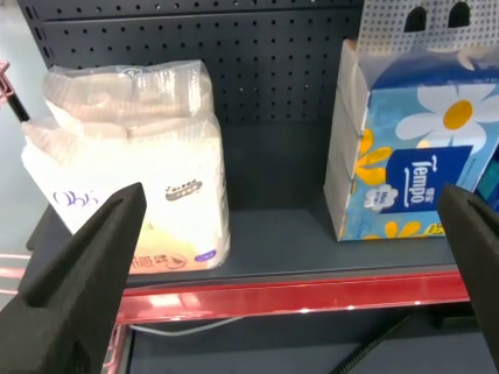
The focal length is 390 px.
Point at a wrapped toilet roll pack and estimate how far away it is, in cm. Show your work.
Location: (140, 152)
Opposite edges: (30, 175), (222, 162)
Size in pixels = sqrt((222 - 30)**2 + (175 - 162)**2) = 192 px
Physical size ~ 15.5 cm
Depth = focal length * physical size / size in pixels = 390 * 15.5 / 192 = 31.5 cm
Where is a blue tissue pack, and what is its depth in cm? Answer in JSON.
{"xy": [424, 152], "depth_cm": 33.0}
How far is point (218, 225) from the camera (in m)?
0.36
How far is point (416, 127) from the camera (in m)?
0.31
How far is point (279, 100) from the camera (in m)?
0.54
